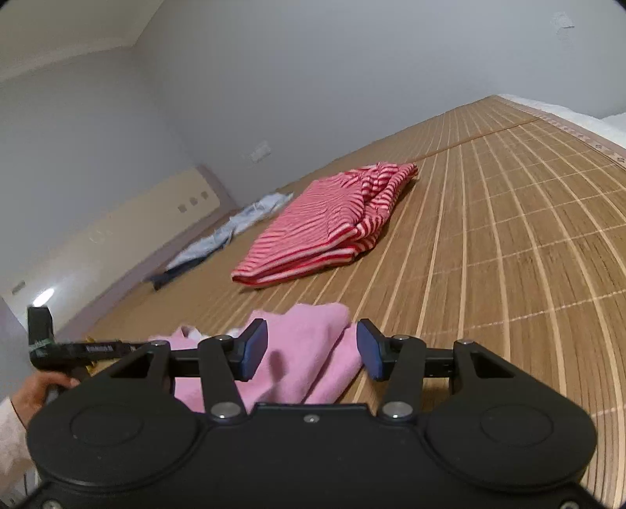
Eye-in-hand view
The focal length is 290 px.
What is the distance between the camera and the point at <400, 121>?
About 1.39 m.
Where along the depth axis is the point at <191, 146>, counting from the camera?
About 2.15 m.
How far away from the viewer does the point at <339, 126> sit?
About 1.56 m.
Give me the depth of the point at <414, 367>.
About 0.08 m.
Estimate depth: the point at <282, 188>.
About 1.83 m.
